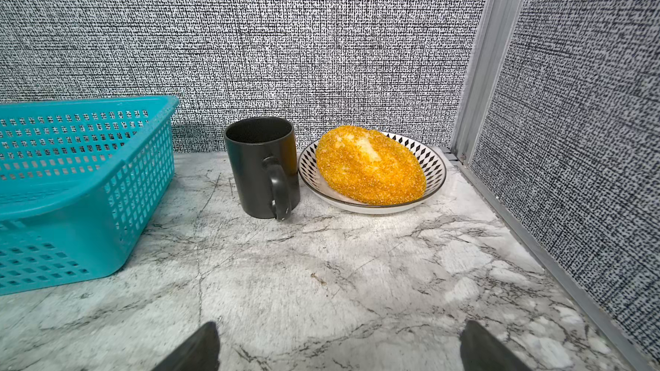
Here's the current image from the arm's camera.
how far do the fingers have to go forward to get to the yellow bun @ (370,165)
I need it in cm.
23 cm
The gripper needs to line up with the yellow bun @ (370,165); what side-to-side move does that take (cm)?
3 cm to the right
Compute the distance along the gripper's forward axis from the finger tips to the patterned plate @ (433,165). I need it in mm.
285 mm
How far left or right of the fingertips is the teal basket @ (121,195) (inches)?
9 in to the left
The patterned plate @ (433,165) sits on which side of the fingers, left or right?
Right
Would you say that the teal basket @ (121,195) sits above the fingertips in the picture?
Yes
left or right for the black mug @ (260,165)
Left
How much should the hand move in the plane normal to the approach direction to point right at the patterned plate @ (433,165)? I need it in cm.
13 cm to the right / 4 cm down
